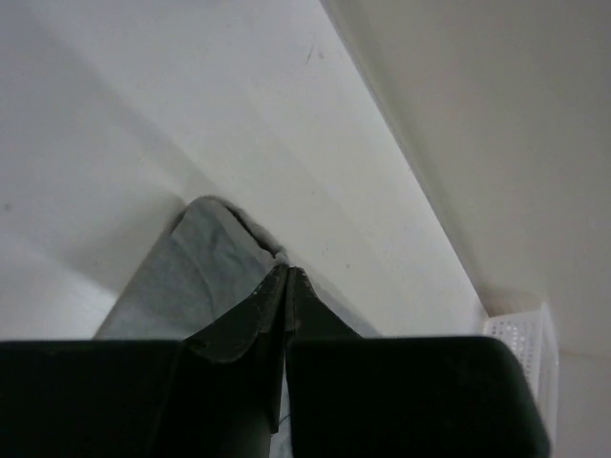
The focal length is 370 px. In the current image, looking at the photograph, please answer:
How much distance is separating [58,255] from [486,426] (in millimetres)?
224

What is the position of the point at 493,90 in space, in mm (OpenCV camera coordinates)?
(223, -166, 423)

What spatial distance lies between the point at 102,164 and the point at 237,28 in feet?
0.54

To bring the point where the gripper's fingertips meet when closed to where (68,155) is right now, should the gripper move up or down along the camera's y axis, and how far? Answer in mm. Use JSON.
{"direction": "up", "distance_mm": 61}

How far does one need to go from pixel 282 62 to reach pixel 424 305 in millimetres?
386

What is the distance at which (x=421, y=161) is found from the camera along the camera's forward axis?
1.782 feet

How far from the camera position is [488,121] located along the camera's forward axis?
0.46 meters

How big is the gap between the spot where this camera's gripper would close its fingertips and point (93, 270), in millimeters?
129

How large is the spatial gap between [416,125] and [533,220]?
0.776 ft

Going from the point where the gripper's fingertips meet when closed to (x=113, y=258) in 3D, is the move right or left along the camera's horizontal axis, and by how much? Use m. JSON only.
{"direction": "left", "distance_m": 0.106}

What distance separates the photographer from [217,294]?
267 mm

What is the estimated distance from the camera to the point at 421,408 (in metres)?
0.03

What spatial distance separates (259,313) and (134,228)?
0.17 meters

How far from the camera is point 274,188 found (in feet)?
1.06

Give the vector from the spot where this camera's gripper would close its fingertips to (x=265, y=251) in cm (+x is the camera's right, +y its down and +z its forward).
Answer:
(-2.2, -0.3, 15.3)

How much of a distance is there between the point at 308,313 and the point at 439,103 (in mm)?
452

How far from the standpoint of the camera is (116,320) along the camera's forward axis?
0.723 ft

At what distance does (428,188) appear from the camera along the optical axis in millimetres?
565

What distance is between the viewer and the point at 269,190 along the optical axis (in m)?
0.32

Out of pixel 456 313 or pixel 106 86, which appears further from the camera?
pixel 456 313

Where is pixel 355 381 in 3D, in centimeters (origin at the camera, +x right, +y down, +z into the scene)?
(0.5, 1.2, 3.1)

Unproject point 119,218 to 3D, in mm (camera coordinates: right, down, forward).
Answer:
(-108, -10, 224)

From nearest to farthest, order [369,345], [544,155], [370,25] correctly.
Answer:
[369,345]
[370,25]
[544,155]

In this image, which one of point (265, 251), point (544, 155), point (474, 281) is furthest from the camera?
point (474, 281)

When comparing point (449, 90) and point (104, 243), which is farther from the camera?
point (449, 90)

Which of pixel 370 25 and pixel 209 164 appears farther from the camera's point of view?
pixel 370 25

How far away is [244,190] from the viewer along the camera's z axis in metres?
0.30
